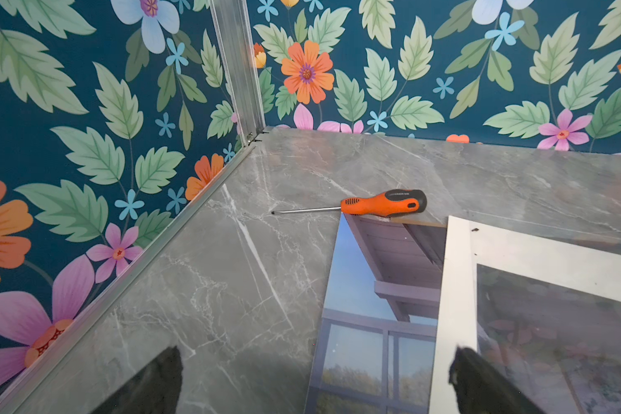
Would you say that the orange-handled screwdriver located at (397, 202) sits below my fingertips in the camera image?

no

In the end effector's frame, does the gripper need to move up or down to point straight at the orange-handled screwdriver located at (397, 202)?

down

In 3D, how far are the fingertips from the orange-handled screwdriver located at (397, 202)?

21.7 cm

